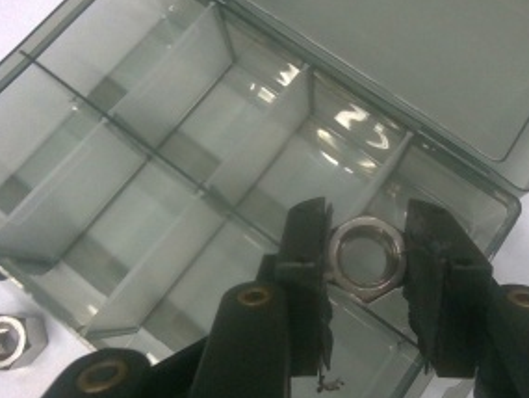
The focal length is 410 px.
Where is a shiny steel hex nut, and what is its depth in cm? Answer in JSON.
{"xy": [10, 343], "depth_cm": 16.1}
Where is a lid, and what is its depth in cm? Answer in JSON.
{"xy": [481, 58], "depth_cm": 20.0}
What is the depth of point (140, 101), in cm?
16.1
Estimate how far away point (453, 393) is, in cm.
14.0
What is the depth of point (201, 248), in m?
0.180
